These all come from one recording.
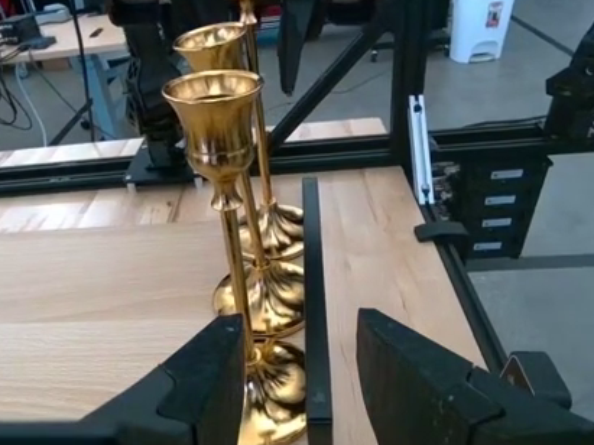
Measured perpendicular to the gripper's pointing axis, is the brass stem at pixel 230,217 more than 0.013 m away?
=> Yes
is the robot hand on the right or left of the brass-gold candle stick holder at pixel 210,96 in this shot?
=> Right
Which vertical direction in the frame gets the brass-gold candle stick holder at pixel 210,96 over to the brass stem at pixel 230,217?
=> Down
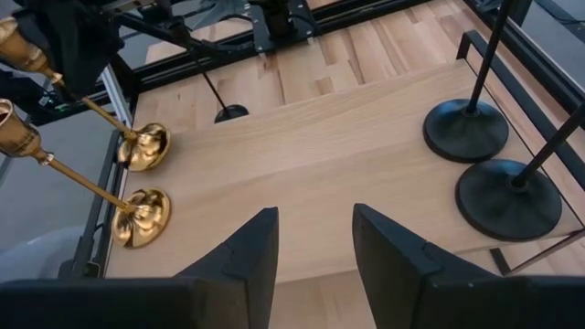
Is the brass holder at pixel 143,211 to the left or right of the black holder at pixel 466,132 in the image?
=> Left
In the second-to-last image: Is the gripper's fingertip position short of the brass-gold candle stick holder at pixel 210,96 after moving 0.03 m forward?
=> Yes
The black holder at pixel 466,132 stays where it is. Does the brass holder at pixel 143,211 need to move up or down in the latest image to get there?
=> Up
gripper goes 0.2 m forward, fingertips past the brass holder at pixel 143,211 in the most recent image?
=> Yes
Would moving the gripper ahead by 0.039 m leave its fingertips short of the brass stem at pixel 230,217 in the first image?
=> Yes
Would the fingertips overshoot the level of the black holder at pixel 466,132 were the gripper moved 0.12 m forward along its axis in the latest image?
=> No
